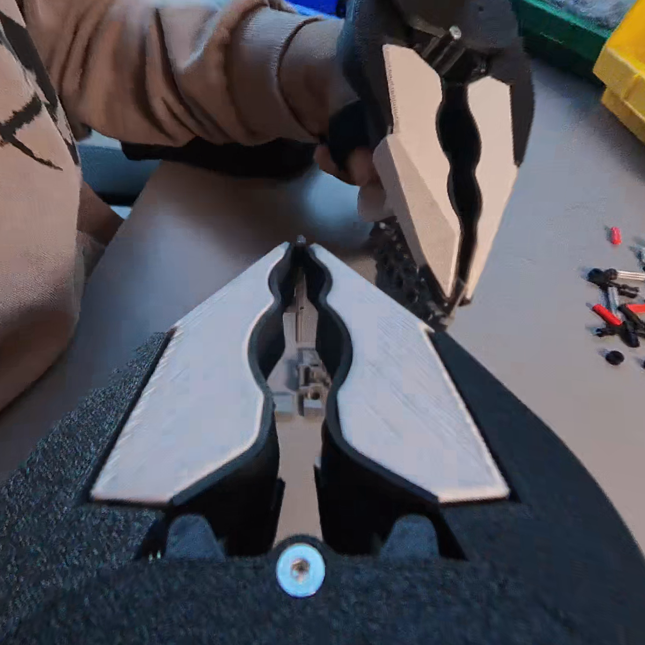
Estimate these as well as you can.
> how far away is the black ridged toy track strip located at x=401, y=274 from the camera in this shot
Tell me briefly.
Maybe 7.1in.
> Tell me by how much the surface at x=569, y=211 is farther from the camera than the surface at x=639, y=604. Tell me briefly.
The surface at x=569, y=211 sits 10.5in further back.
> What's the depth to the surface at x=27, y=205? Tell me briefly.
I'd say 7.9in.
